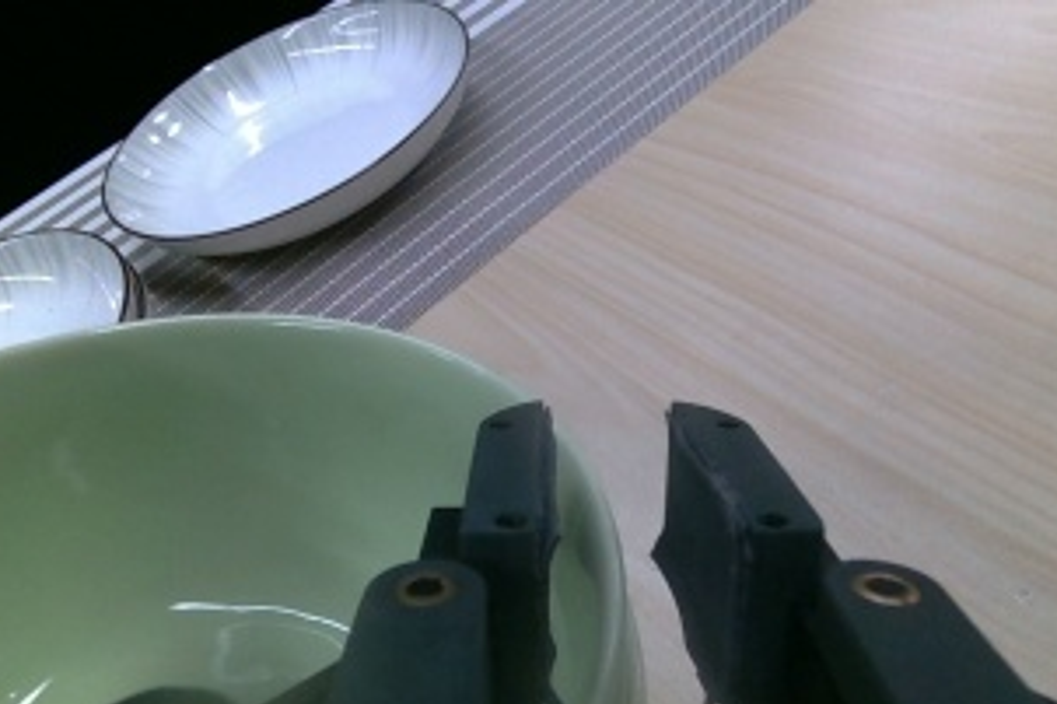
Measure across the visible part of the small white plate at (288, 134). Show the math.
Actual size ≈ 17.5 cm
Edge pixels: (118, 219), (468, 43)
Apparent size = √((468 − 118)² + (219 − 43)²) = 392 px
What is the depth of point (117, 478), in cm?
17.5
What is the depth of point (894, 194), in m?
0.251
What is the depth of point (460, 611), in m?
0.066
